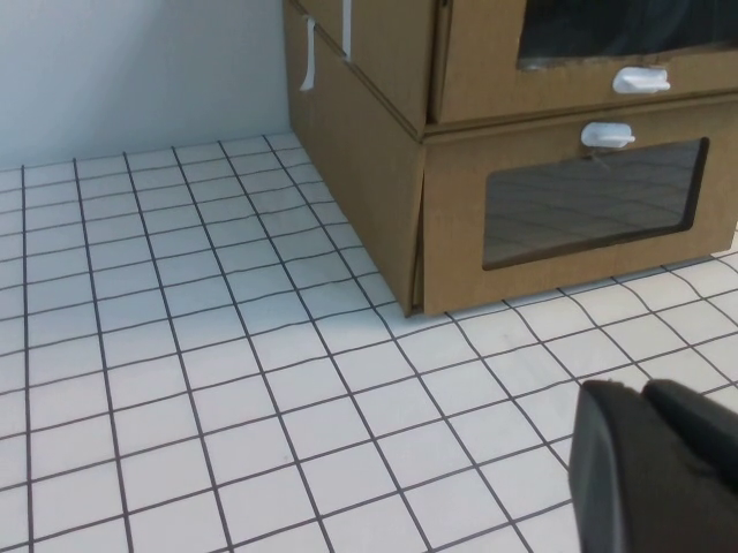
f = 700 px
Identify the one closer to the camera: point (x=88, y=493) or point (x=87, y=241).
Point (x=88, y=493), it seems.
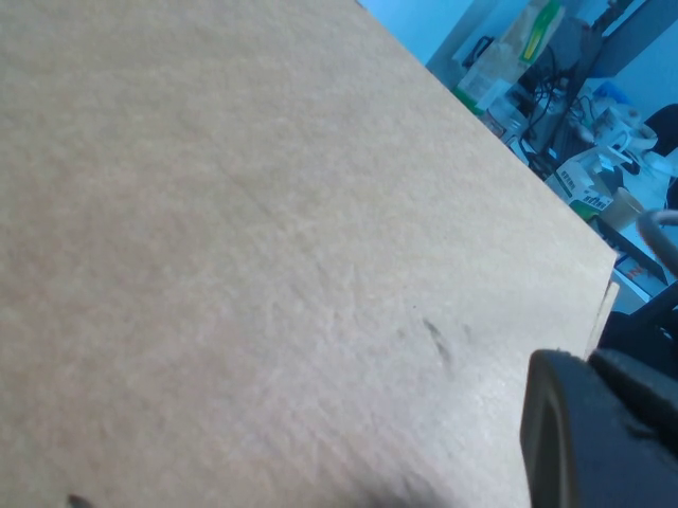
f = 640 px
Identify the one closer to the camera: point (x=87, y=211) or point (x=292, y=34).
Point (x=87, y=211), it seems.
